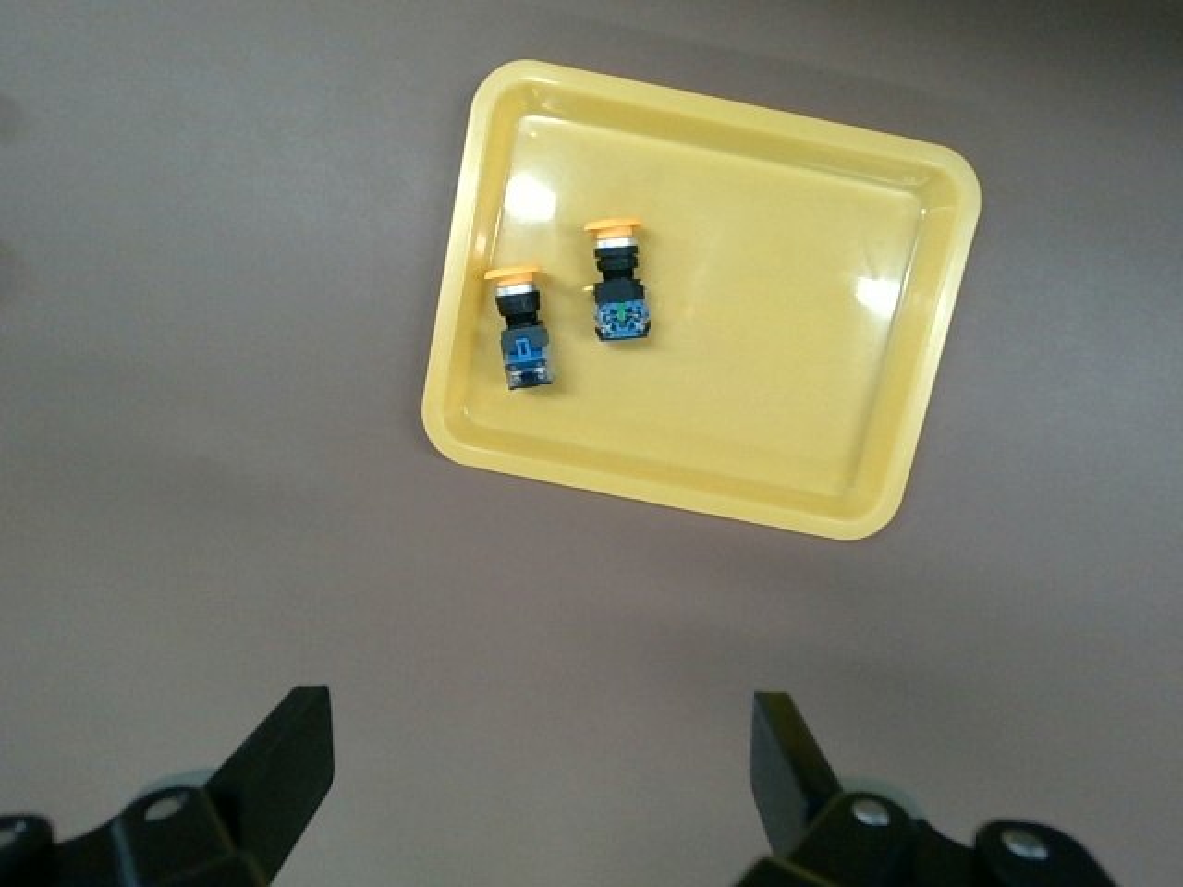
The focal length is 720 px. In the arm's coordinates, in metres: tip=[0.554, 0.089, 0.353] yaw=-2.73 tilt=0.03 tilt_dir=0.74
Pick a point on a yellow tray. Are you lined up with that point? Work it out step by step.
Yellow tray: at (806, 241)
Where the gripper would land: (591, 471)
Error right in the image: about 0.149 m
Error up in the image: about 0.154 m
Image right, in the arm's axes = (cos(yaw), sin(yaw)) = (cos(-2.73), sin(-2.73)) = (-0.916, -0.400)
Image up, in the arm's axes = (-sin(yaw), cos(yaw)) = (0.400, -0.916)
Move = error right * image right + error up * image up = 0.149 * (-0.916, -0.400) + 0.154 * (0.400, -0.916) = (-0.075, -0.201) m
Goal = tip + move = (0.554, 0.089) + (-0.075, -0.201) = (0.479, -0.112) m
Distance to move = sqrt((-0.075)^2 + (-0.201)^2) = 0.215 m
Lined up (within 0.02 m)? 0.215 >= 0.02, so no
